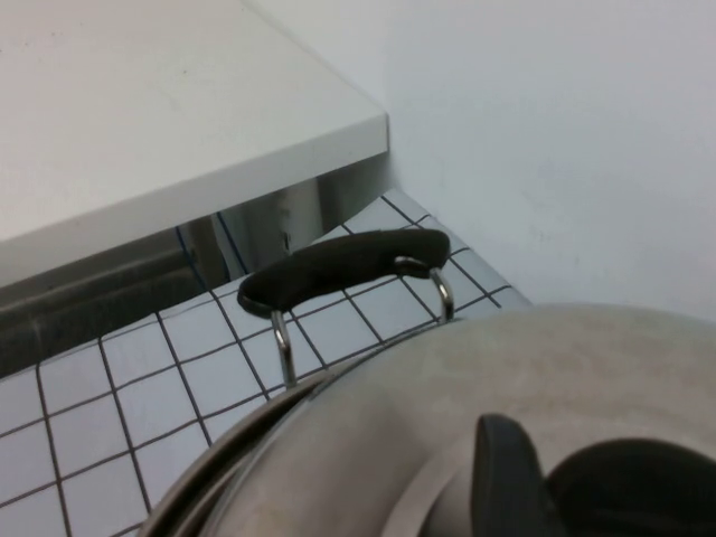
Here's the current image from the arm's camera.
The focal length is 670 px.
Q: The spot at (393,329) — depth?
A: 460 mm
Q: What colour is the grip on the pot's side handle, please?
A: It is black.
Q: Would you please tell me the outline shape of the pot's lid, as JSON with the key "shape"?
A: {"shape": "round"}
Q: Estimate depth: the spot at (273,33).
A: 642 mm
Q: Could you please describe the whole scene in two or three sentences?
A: A metal pot with a lid fills the lower right of the view, with a black-gripped side handle held by metal wire. It is by a surface with a grid of dark lines, next to a plain wall. A thick pale slab juts in from the upper left, with a darker recessed area beneath it.
Q: Would you say the white ledge near (168,111) lies more than 200 mm from where the camera is? Write 1 for yes and 0 for no.
A: 1
